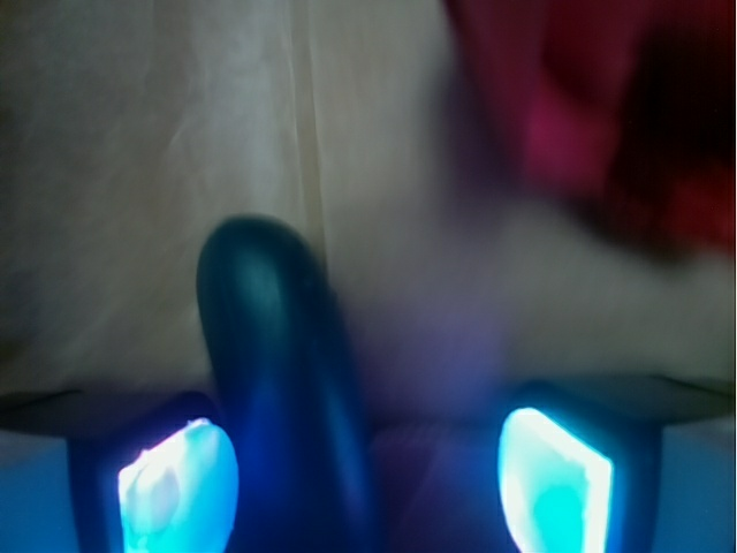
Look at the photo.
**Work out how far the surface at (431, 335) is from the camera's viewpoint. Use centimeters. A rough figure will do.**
It's roughly 7 centimeters from the lens.

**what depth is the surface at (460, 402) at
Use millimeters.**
Somewhere near 68 millimeters.

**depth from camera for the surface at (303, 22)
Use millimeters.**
It's about 73 millimeters away.

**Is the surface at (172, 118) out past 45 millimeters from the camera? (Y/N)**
Y.

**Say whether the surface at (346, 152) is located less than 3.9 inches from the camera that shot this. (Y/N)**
Y.

